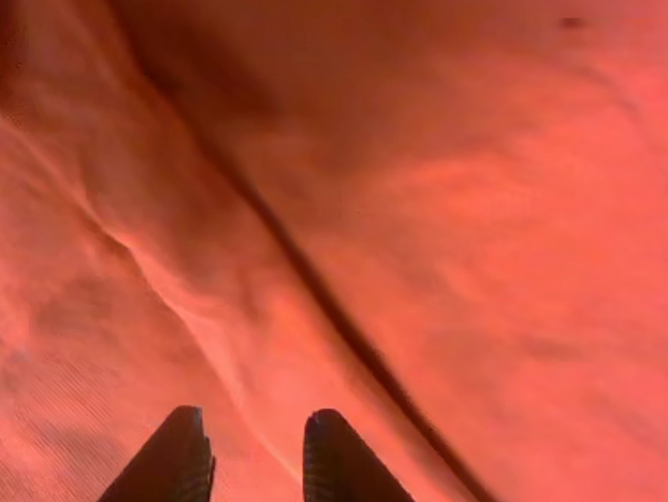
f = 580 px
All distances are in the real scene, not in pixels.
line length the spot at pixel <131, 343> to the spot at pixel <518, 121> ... 0.10 m.
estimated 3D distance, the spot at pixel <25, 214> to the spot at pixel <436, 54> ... 0.10 m.
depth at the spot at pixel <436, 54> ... 0.13 m.
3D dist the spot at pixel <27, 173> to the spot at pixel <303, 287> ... 0.07 m.
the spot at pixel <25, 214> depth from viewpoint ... 0.13 m.
